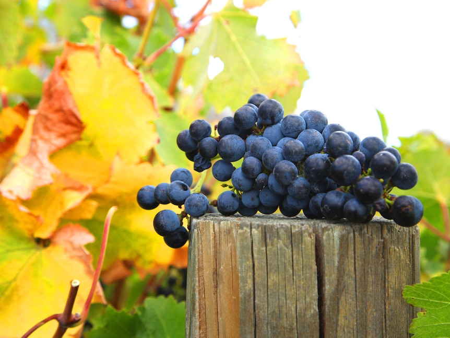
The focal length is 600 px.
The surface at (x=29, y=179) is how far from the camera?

34.0 cm

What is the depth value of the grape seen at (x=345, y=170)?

26.0 cm

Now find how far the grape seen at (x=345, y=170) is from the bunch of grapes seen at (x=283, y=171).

2.7 cm

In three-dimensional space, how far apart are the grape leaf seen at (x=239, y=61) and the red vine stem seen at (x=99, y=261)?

17.8 cm

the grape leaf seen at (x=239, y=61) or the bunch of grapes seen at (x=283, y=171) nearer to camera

the bunch of grapes

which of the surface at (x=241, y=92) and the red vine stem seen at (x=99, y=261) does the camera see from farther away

the surface at (x=241, y=92)

